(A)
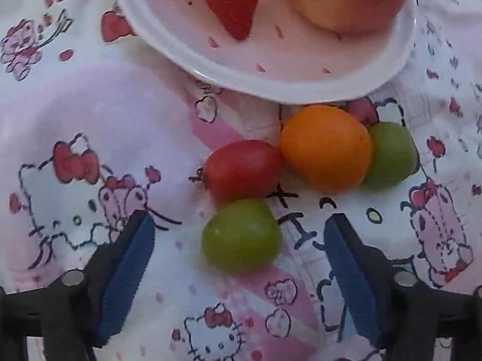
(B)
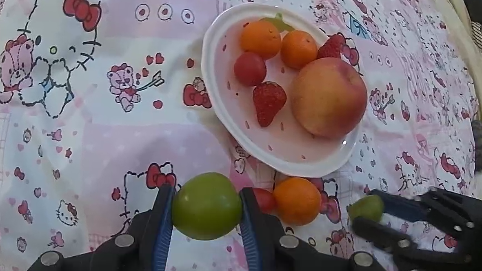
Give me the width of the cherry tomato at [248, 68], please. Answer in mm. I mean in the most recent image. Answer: 32
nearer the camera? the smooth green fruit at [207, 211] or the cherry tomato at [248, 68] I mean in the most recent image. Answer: smooth green fruit
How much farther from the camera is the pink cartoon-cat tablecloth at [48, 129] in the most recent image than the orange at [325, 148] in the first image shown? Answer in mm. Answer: 40
